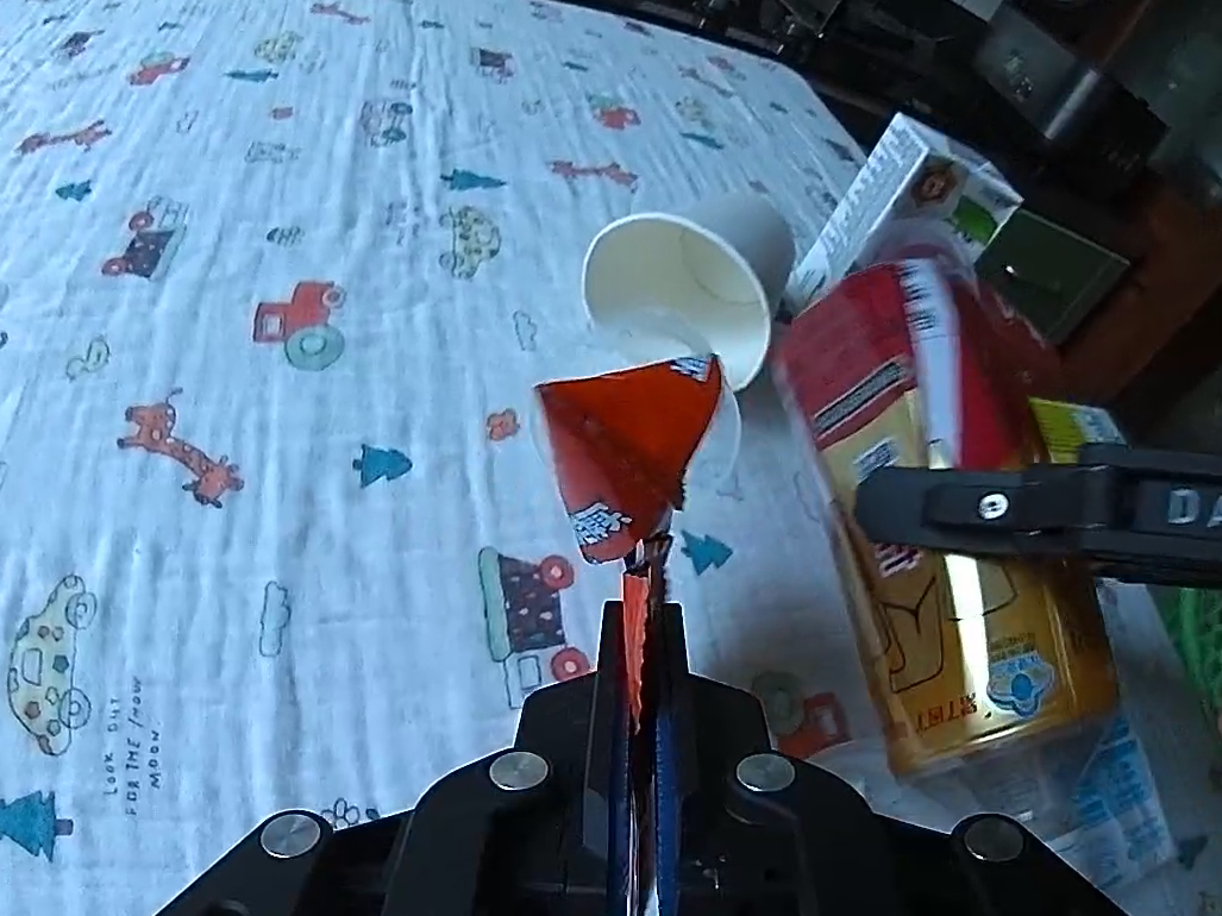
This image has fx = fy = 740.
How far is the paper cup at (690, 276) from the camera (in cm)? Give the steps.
Real span ≈ 7.3 cm
Edge pixels: (589, 249), (777, 301)
Apparent span = √((777 − 589)² + (301 − 249)²) = 195 px
Depth = focal length × real span ÷ apparent span = 740 × 7.3 ÷ 195 = 27.7 cm
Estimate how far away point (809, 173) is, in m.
0.492
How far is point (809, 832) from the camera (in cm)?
6.7
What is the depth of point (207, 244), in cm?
24.7
